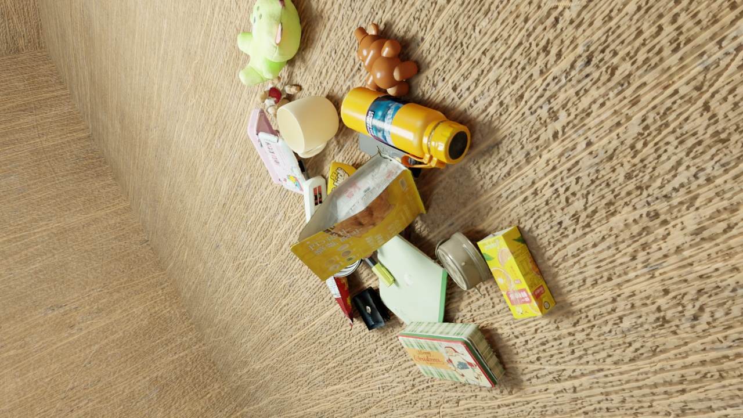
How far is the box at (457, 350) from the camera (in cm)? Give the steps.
Opposite edges: (400, 341), (498, 359)
Actual size ≈ 18.8 cm
Size in the image = √((498 - 400)² + (359 - 341)²) = 100 px
Focal length ≈ 530 px
Depth = focal length × actual size / size in the image = 530 × 18.8 / 100 = 99.6 cm
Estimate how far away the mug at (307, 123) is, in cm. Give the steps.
Opposite edges: (276, 122), (339, 122)
Actual size ≈ 12.3 cm
Size in the image = 339 - 276 = 63 px
Depth = focal length × actual size / size in the image = 530 × 12.3 / 63 = 103.5 cm
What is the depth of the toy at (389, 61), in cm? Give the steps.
Opposite edges: (374, 23), (375, 90)
Actual size ≈ 10.9 cm
Size in the image = √((375 - 374)² + (90 - 23)²) = 67 px
Depth = focal length × actual size / size in the image = 530 × 10.9 / 67 = 86.2 cm
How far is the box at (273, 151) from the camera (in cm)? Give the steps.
Opposite edges: (249, 119), (302, 193)
Actual size ≈ 20.0 cm
Size in the image = √((302 - 249)² + (193 - 119)²) = 91 px
Depth = focal length × actual size / size in the image = 530 × 20.0 / 91 = 116.5 cm
